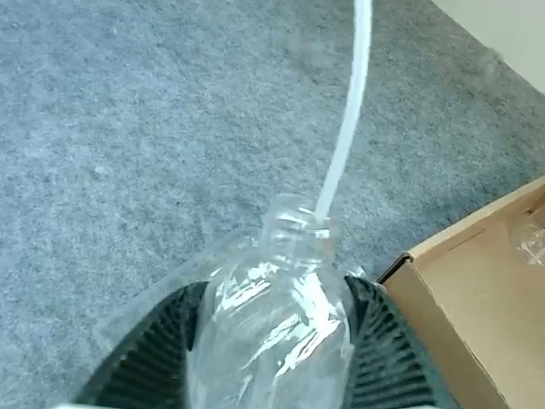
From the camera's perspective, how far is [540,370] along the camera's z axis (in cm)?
23.8

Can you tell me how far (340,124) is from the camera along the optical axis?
317 millimetres

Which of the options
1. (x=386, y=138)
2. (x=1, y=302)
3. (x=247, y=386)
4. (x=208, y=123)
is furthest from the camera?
(x=386, y=138)

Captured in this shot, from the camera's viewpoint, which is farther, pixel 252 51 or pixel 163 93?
pixel 252 51

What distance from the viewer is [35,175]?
248 mm

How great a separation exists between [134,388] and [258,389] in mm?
45

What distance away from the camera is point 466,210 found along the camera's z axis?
0.969 ft

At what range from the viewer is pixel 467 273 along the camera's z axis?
0.26 m

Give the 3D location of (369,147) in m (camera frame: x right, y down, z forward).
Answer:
(0.072, -0.042, 0.310)

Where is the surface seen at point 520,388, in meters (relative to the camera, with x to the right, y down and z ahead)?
(0.140, 0.104, 0.230)

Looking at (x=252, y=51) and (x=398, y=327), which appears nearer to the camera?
(x=398, y=327)

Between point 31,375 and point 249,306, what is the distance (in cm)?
13.8

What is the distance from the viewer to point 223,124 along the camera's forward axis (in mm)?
296

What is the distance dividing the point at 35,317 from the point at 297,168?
173mm

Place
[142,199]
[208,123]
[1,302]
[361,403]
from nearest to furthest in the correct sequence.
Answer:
[361,403], [1,302], [142,199], [208,123]

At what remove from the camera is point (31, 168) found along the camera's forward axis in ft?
0.82

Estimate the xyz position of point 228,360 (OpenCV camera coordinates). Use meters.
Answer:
(-0.012, 0.043, 0.116)

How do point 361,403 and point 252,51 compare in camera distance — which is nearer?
point 361,403

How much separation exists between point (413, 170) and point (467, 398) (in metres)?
0.16

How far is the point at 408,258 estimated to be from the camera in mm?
217

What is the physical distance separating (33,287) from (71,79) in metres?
0.15

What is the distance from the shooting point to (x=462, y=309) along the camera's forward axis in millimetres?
250

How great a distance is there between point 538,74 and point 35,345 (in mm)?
454
